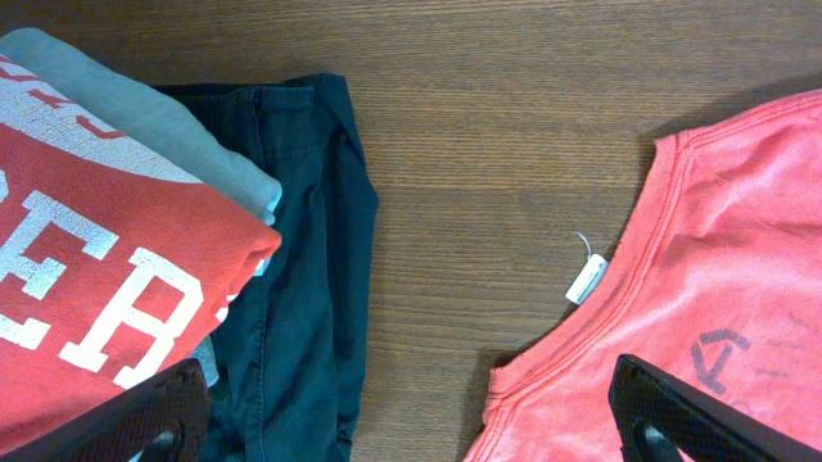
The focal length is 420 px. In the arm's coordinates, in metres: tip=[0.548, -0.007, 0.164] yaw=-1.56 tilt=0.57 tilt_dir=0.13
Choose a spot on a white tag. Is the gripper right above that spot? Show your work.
White tag: pixel (592, 273)
Going straight down, the gripper lands at: (432, 316)
Gap right in the picture ≈ 0.097 m
Gap up in the picture ≈ 0.027 m
Picture right, in the arm's axes = (cos(yaw), sin(yaw)) = (cos(-1.56), sin(-1.56)) = (0.011, -1.000)
Picture up, in the arm's axes = (-sin(yaw), cos(yaw)) = (1.000, 0.011)
Move = gap right × picture right + gap up × picture up = 0.097 × (0.011, -1.000) + 0.027 × (1.000, 0.011) = (0.028, -0.097) m
Target = tip + move = (0.548, -0.007) + (0.028, -0.097) = (0.576, -0.104) m
Length of the move = √(0.028² + (-0.097)²) = 0.101 m
Lined up (within 0.02 m)? 0.101 ≥ 0.02, so no
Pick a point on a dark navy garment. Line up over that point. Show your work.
Dark navy garment: pixel (289, 338)
Going straight down, the gripper lands at: (432, 316)
Gap right in the picture ≈ -0.075 m
Gap up in the picture ≈ -0.009 m
Picture right, in the arm's axes = (cos(yaw), sin(yaw)) = (cos(-1.56), sin(-1.56)) = (0.011, -1.000)
Picture up, in the arm's axes = (-sin(yaw), cos(yaw)) = (1.000, 0.011)
Move = gap right × picture right + gap up × picture up = -0.075 × (0.011, -1.000) + (-0.009) × (1.000, 0.011) = (-0.010, 0.075) m
Target = tip + move = (0.548, -0.007) + (-0.010, 0.075) = (0.538, 0.068) m
Length of the move = √((-0.010)² + 0.075²) = 0.076 m
Already lined up (within 0.02 m)? 0.076 ≥ 0.02, so no
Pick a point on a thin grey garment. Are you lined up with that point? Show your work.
Thin grey garment: pixel (126, 103)
Going straight down, the gripper lands at: (432, 316)
Gap right in the picture ≈ -0.147 m
Gap up in the picture ≈ 0.107 m
Picture right, in the arm's axes = (cos(yaw), sin(yaw)) = (cos(-1.56), sin(-1.56)) = (0.011, -1.000)
Picture up, in the arm's axes = (-sin(yaw), cos(yaw)) = (1.000, 0.011)
Move = gap right × picture right + gap up × picture up = -0.147 × (0.011, -1.000) + 0.107 × (1.000, 0.011) = (0.105, 0.148) m
Target = tip + move = (0.548, -0.007) + (0.105, 0.148) = (0.653, 0.141) m
Length of the move = √(0.105² + 0.148²) = 0.181 m
Lined up (within 0.02 m)? 0.181 ≥ 0.02, so no
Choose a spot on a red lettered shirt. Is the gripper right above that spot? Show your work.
Red lettered shirt: pixel (703, 303)
Going straight down, the gripper lands at: (432, 316)
Gap right in the picture ≈ 0.159 m
Gap up in the picture ≈ 0.009 m
Picture right, in the arm's axes = (cos(yaw), sin(yaw)) = (cos(-1.56), sin(-1.56)) = (0.011, -1.000)
Picture up, in the arm's axes = (-sin(yaw), cos(yaw)) = (1.000, 0.011)
Move = gap right × picture right + gap up × picture up = 0.159 × (0.011, -1.000) + 0.009 × (1.000, 0.011) = (0.011, -0.159) m
Target = tip + move = (0.548, -0.007) + (0.011, -0.159) = (0.559, -0.166) m
Length of the move = √(0.011² + (-0.159)²) = 0.159 m
Lined up (within 0.02 m)? 0.159 ≥ 0.02, so no
